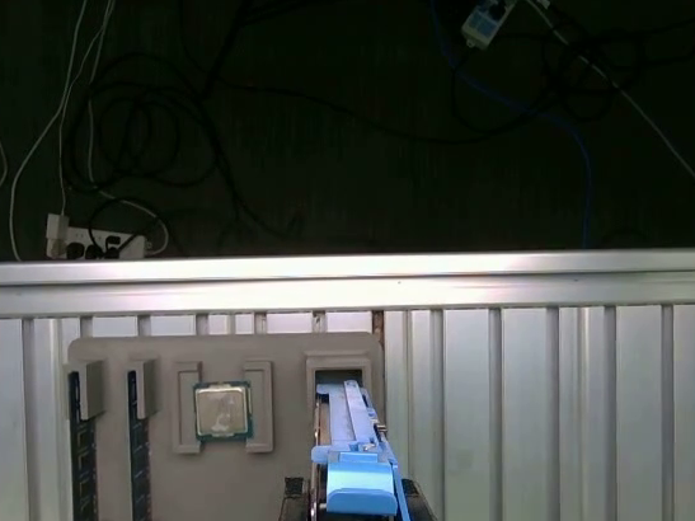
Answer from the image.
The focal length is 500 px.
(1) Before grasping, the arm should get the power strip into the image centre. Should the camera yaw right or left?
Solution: left
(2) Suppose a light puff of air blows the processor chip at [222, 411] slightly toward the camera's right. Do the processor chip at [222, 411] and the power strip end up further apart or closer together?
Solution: further apart
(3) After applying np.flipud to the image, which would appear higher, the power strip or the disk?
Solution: the disk
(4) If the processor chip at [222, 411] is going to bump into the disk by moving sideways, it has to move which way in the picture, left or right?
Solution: right
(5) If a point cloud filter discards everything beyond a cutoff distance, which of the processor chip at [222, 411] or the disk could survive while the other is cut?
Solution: the disk
